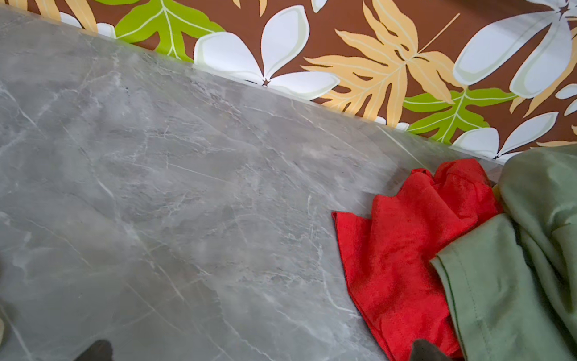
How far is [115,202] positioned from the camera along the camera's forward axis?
24.9 centimetres

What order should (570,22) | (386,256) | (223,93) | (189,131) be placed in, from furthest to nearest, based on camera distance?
(570,22), (223,93), (189,131), (386,256)

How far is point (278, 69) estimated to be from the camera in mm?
476

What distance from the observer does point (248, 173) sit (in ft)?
1.102

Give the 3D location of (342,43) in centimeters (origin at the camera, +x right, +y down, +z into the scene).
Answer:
(7.7, -18.8, 45.8)

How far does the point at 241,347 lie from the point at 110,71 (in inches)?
12.60

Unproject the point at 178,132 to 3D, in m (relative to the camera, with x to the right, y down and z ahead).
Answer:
(-0.125, -0.050, 0.328)

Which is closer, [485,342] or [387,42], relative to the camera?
[485,342]

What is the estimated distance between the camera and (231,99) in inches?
15.85

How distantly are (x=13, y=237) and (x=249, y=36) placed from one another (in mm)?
360

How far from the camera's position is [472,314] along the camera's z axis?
266mm

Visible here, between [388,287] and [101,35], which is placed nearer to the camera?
[388,287]

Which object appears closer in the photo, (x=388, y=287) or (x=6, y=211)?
(x=6, y=211)

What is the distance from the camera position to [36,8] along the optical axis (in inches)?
14.69

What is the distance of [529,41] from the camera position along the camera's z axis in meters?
0.487

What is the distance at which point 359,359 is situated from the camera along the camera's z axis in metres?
0.261

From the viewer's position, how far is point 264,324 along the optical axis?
0.799ft

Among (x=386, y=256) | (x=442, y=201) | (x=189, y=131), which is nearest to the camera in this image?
(x=386, y=256)

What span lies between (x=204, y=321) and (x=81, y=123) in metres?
0.218

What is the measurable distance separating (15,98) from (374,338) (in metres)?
0.401

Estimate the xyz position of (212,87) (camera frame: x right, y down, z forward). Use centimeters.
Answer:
(-10.5, -11.8, 40.0)

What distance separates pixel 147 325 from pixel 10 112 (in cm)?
22.8

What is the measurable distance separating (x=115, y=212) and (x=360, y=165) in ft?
1.028
